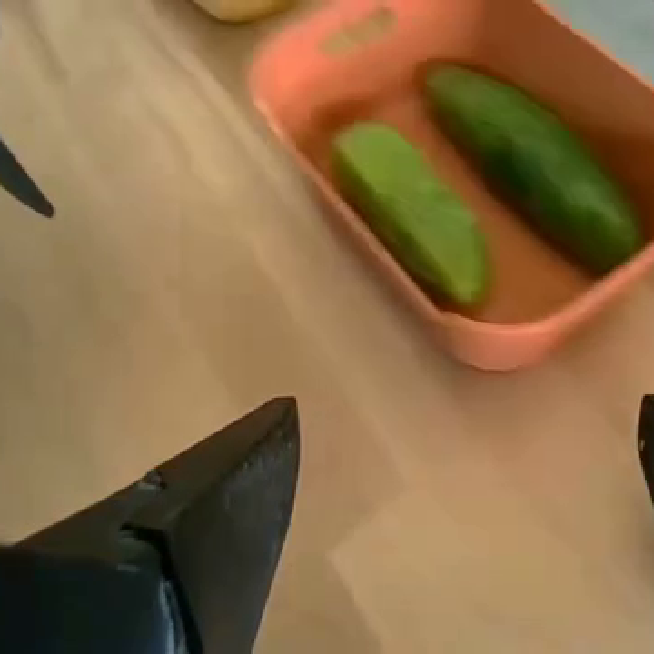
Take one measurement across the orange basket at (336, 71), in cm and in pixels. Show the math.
Actual size ~ 14.9 cm
Opposite edges: (359, 244), (589, 41)
Size in the image = sqrt((589 - 359)**2 + (244 - 41)**2) = 307 px
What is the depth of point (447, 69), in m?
0.34
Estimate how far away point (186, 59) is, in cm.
40.8
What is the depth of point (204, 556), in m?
0.07
